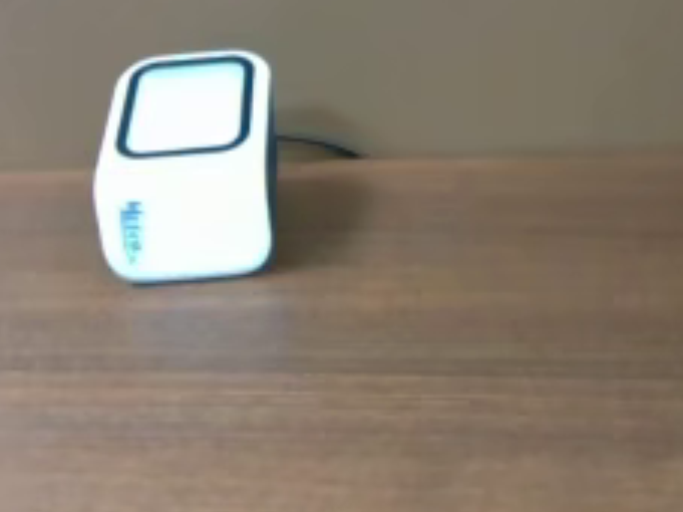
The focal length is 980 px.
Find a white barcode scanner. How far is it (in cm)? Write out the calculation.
Position in the image: (185, 170)
Endpoints: (97, 167), (272, 167)
Size in pixels = 272 − 97 = 175 px
True size ≈ 9.2 cm
Depth = focal length × true size ÷ size in pixels = 980 × 9.2 ÷ 175 = 51.5 cm
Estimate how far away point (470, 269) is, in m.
0.51
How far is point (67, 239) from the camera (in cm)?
57.2
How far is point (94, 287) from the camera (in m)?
0.52
